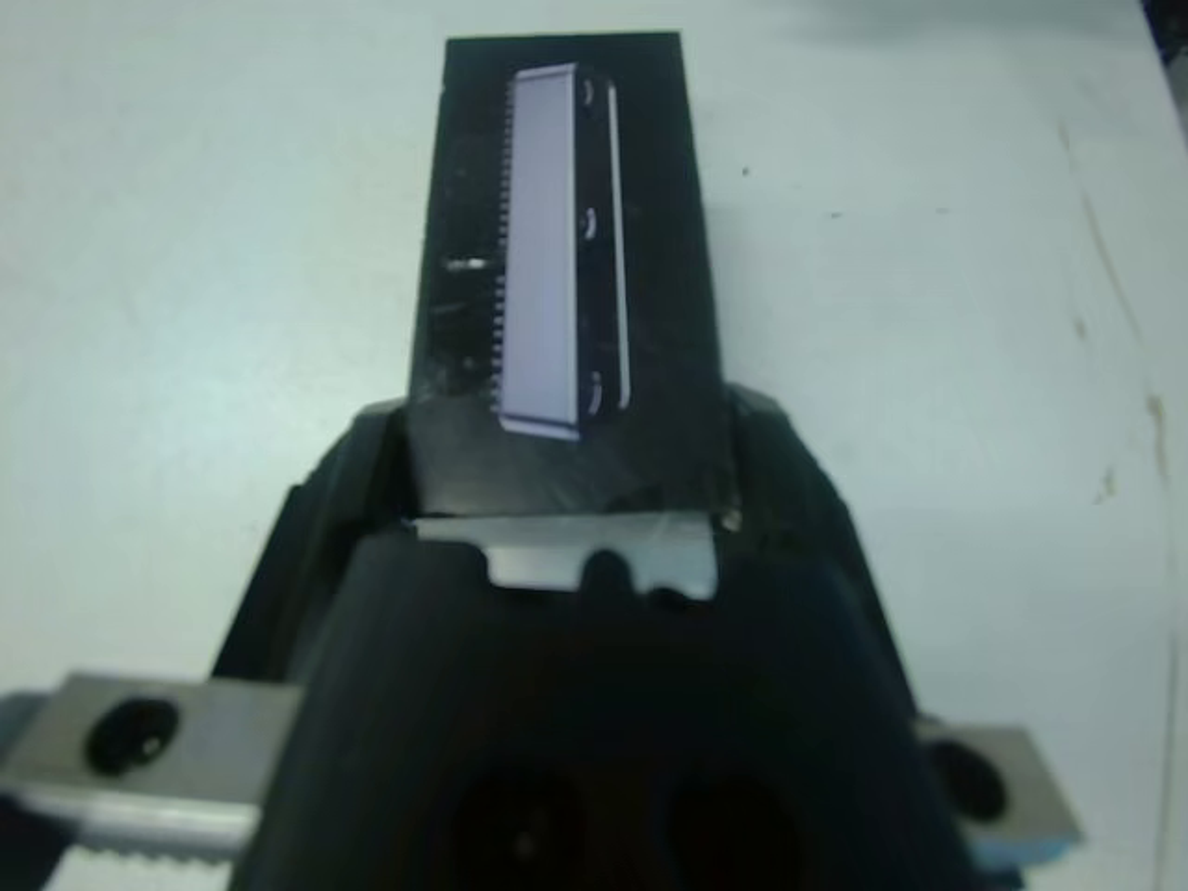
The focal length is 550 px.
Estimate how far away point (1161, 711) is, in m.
0.152
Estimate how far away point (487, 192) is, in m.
0.110
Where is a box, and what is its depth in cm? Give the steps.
Position in the image: (567, 394)
Endpoints: (423, 279), (708, 270)
Size in the image = √((708 − 423)² + (279 − 270)²) = 285 px
Physical size ≈ 5.5 cm
Distance = focal length × physical size / size in the image = 550 × 5.5 / 285 = 10.6 cm
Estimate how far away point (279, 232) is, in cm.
17.2
